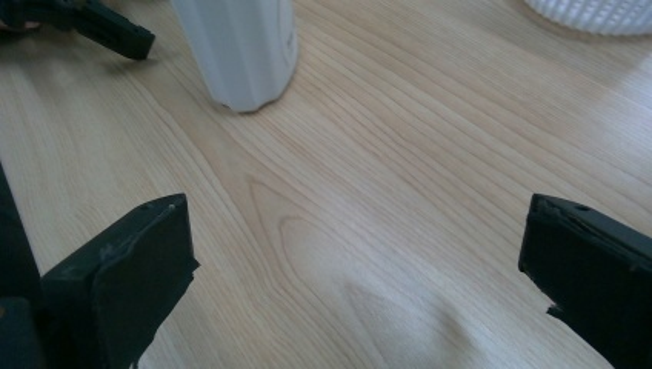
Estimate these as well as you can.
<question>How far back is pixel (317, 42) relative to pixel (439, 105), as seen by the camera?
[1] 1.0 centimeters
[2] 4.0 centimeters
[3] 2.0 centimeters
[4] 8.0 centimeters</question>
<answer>[2]</answer>
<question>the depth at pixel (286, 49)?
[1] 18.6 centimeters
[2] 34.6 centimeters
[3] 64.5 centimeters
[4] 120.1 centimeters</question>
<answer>[1]</answer>
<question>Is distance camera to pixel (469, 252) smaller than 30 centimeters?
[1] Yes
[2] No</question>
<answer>[1]</answer>
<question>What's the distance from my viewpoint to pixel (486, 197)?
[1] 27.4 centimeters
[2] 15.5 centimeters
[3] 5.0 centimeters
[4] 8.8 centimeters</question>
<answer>[2]</answer>
